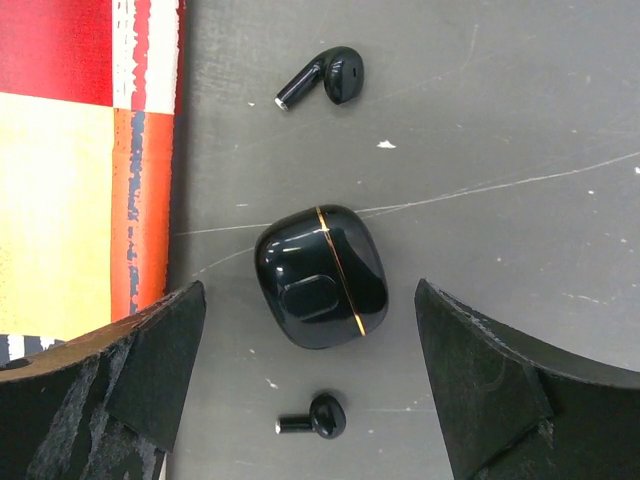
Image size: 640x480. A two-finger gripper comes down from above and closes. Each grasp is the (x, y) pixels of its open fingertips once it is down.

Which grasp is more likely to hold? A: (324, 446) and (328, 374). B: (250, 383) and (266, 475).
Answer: A

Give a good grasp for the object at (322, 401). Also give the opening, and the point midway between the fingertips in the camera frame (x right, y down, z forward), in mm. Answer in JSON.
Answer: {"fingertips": [[285, 418], [367, 405]], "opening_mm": 37, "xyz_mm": [3, 76, 177]}

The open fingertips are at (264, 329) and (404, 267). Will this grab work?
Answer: Yes

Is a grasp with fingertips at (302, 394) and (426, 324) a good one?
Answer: No

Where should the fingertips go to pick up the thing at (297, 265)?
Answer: [[242, 300], [401, 241]]

